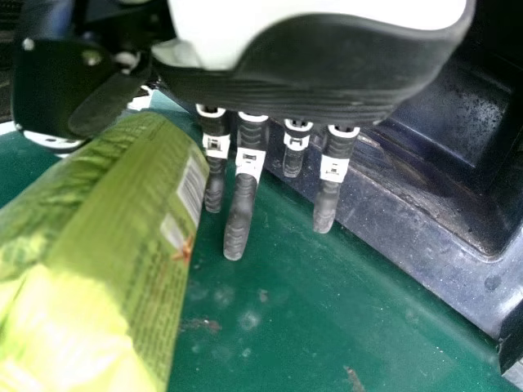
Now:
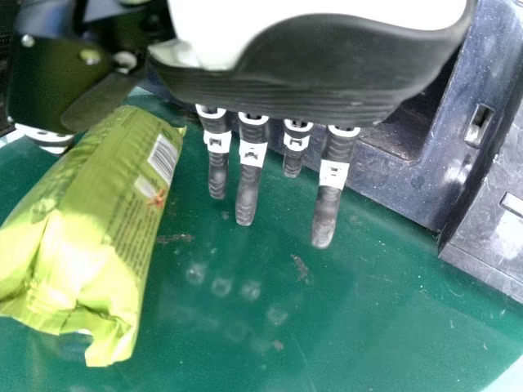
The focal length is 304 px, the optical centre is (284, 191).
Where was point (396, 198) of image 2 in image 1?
[463, 297]
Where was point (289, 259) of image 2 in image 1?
[342, 372]
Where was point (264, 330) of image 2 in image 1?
out of view
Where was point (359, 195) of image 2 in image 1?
[419, 284]
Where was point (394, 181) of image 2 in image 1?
[465, 277]
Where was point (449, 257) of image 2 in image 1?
[514, 376]
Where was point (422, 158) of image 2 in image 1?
[506, 256]
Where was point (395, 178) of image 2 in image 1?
[467, 274]
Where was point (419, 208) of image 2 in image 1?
[486, 312]
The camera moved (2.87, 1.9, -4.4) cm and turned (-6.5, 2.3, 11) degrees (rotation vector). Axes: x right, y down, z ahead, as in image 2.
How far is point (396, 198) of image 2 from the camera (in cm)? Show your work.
Same point in image 1: (463, 297)
Lens distortion: too large to triangulate
Depth ≈ 21.5 cm
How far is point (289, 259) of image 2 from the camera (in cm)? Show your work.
Same point in image 1: (342, 372)
Lens distortion: too large to triangulate
Depth ≈ 16.3 cm
